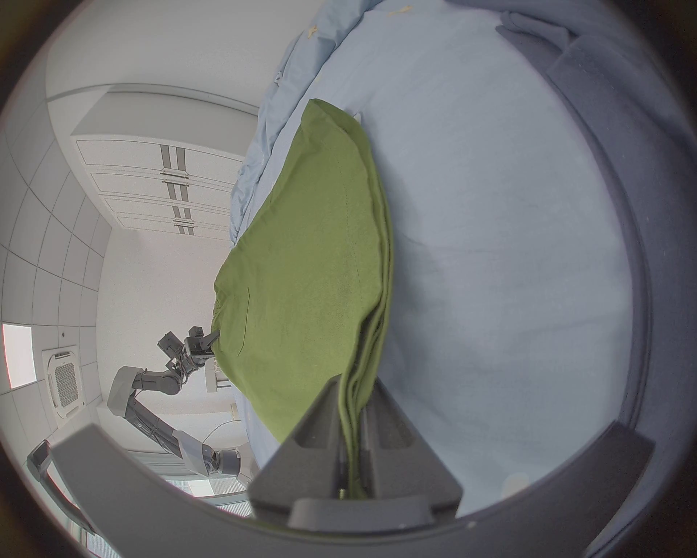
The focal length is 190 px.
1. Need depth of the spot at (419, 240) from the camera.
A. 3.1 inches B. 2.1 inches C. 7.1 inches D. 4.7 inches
A.
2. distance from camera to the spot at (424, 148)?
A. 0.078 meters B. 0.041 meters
A.
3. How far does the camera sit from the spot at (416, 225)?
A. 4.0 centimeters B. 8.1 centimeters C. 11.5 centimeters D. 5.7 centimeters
B.
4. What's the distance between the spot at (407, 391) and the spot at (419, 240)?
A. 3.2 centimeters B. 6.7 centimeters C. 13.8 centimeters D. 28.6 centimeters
B.
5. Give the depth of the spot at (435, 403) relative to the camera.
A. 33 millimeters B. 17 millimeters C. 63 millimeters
C.
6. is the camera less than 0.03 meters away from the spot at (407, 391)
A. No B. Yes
A.
